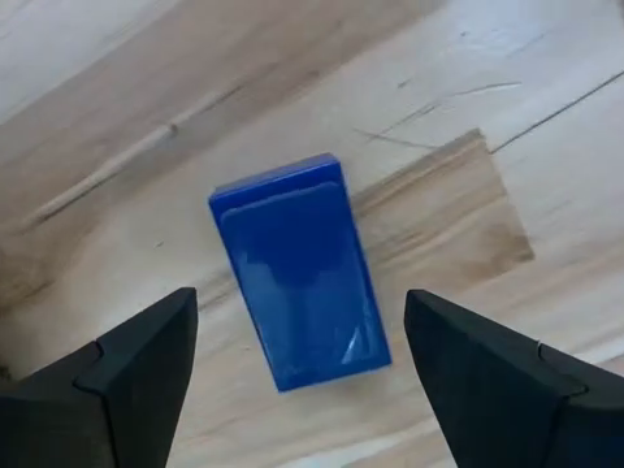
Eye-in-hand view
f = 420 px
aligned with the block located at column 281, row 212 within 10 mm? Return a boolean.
false
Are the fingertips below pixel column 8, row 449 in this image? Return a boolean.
false
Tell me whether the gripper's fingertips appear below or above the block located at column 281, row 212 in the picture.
below
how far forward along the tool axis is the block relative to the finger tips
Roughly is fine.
7 mm
